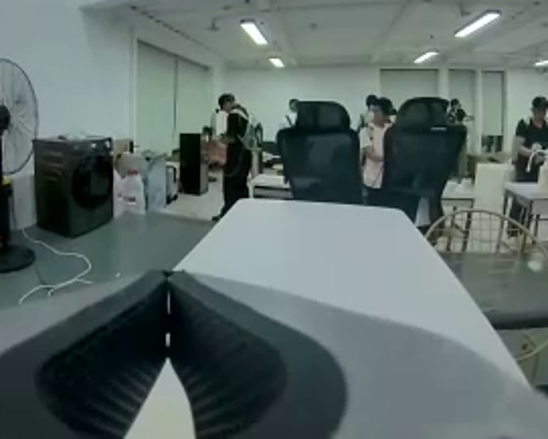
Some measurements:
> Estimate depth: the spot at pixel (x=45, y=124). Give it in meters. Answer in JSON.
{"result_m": 2.37}
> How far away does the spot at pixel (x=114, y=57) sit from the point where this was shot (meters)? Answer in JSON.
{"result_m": 3.21}
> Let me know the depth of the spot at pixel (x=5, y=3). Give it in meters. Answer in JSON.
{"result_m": 1.48}
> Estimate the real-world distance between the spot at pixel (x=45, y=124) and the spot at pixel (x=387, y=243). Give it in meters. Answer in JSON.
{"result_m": 3.12}
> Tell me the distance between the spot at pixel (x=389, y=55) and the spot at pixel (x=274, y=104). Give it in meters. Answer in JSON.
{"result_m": 2.50}
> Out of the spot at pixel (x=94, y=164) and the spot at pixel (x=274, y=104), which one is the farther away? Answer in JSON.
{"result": "spot at pixel (x=274, y=104)"}
